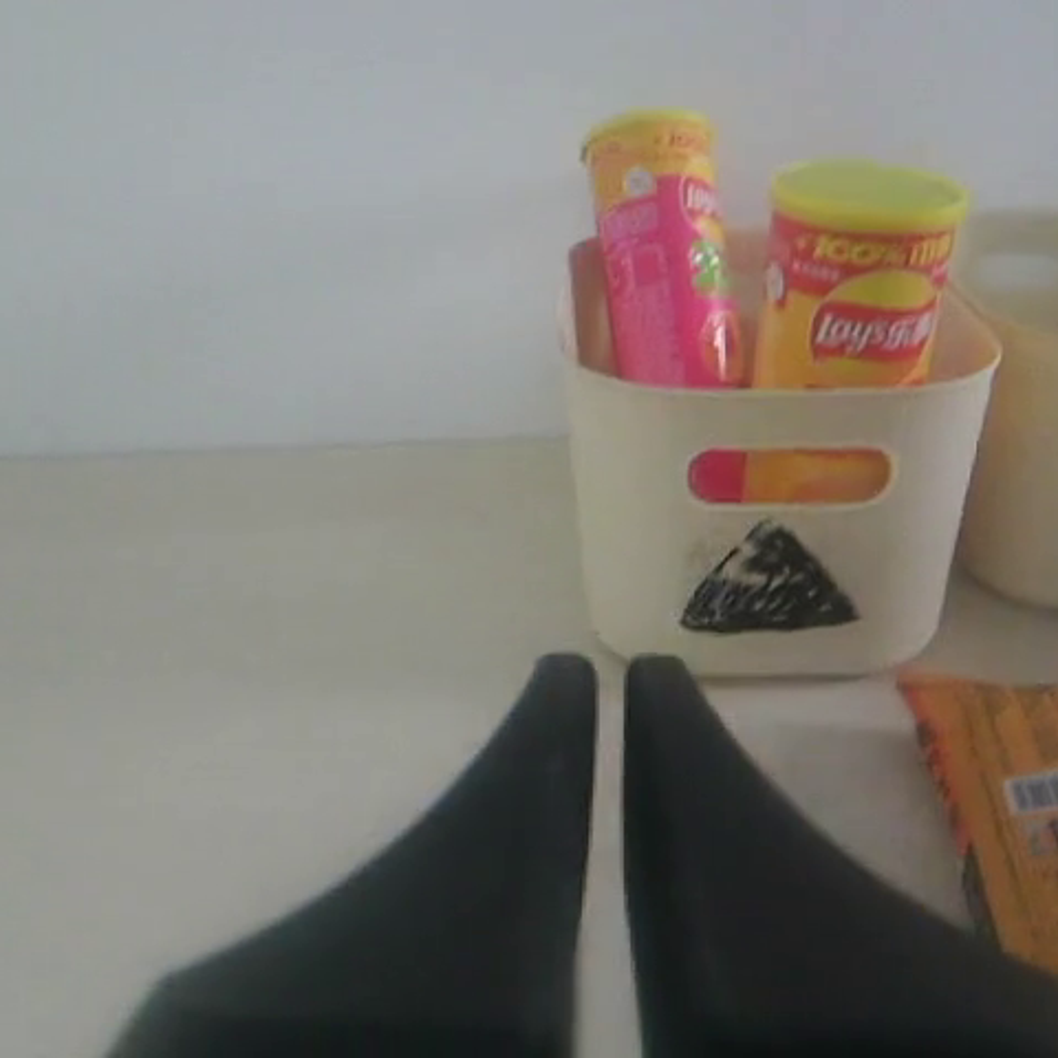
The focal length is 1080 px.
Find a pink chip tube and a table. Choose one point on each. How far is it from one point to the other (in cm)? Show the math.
Pink chip tube: pixel (666, 252), depth ≈ 54.3 cm
Table: pixel (258, 660), depth ≈ 49.9 cm
Difference across the image ≈ 27.2 cm
Depth difference = 54.3 - 49.9 = 4.4 cm
Distance = √(difference across the image² + depth difference²) = √(27.2² + 4.4²) = 27.6 cm
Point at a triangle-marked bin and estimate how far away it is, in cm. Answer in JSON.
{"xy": [631, 530], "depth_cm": 43.9}
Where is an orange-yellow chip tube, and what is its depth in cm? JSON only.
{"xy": [851, 287], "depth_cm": 38.2}
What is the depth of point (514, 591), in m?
0.546
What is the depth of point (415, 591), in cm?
54.8
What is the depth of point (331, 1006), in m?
0.052
